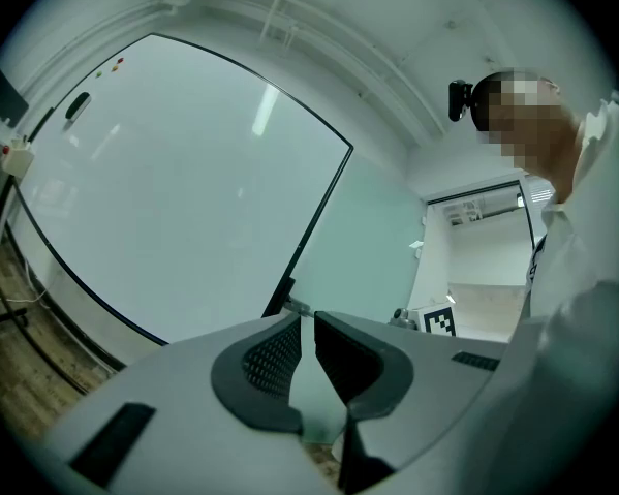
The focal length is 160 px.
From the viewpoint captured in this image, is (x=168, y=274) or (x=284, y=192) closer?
(x=168, y=274)

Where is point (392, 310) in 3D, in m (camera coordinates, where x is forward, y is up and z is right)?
(1.014, -0.455, 0.590)

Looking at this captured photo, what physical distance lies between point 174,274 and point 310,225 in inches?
15.19

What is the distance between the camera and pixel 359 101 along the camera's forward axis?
1.374 meters

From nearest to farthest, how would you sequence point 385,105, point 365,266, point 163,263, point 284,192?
point 163,263
point 284,192
point 365,266
point 385,105

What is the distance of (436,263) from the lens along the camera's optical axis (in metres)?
1.617

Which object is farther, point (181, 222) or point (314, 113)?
point (314, 113)

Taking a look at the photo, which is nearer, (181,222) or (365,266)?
(181,222)

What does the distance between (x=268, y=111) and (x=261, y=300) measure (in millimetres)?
592

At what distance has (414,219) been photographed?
3.744 feet

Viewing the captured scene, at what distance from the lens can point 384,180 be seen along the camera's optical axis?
1.084m

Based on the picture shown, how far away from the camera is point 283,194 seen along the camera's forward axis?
42.7cm

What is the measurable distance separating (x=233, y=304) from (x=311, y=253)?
0.654 m

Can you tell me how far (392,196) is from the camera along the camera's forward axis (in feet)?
3.536

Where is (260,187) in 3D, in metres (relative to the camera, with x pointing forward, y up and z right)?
(0.395, 0.164, -0.132)

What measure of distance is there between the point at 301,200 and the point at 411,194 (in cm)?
118.6

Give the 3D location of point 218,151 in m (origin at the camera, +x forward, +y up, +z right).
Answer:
(0.337, 0.258, -0.244)

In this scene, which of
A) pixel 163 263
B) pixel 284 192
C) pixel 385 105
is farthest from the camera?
pixel 385 105

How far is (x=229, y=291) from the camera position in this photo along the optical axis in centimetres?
35.5

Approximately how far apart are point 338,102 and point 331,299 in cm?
188.2

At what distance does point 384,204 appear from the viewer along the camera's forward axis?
3.429 ft

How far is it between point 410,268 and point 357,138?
50.31 inches

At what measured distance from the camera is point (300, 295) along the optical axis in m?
0.936
